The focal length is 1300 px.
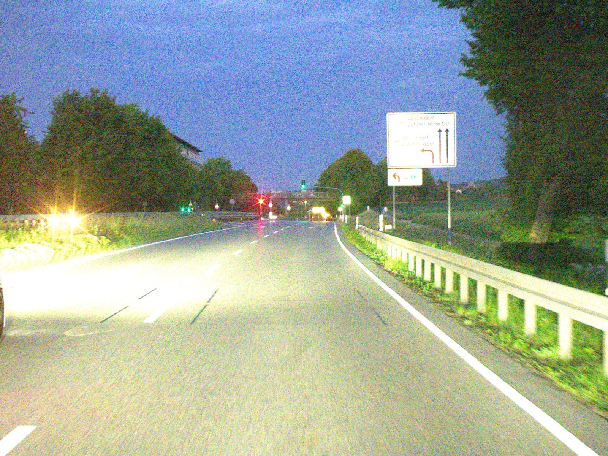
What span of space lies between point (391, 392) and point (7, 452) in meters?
3.69

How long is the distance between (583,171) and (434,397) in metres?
16.1

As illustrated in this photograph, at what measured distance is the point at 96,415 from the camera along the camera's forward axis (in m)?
9.24

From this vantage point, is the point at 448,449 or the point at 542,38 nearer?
the point at 448,449

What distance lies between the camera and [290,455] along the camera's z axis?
7872 mm

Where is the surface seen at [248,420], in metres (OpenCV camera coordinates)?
(-0.39, 1.34, 9.11)

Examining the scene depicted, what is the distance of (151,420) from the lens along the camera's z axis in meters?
9.08

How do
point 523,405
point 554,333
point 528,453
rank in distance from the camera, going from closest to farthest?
1. point 528,453
2. point 523,405
3. point 554,333

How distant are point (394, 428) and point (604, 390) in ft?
9.07

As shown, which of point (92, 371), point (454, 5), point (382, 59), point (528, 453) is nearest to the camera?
point (528, 453)

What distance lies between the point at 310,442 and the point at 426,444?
0.76 metres

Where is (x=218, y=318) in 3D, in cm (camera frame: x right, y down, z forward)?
(-111, 118, 1697)

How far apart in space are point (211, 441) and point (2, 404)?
7.02 feet

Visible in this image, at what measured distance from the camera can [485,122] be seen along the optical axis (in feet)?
156

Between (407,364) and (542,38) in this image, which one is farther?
(542,38)

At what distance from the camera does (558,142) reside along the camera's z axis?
93.2 feet

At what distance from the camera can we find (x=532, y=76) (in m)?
27.4

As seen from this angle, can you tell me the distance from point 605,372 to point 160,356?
4.27m

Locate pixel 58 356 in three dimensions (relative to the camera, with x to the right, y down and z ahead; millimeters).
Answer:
(-2414, 1257, 12785)

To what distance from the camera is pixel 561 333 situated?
1549 centimetres

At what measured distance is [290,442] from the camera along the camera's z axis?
841 cm

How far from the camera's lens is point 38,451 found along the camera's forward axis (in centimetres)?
790

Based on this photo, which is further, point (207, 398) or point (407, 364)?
point (407, 364)
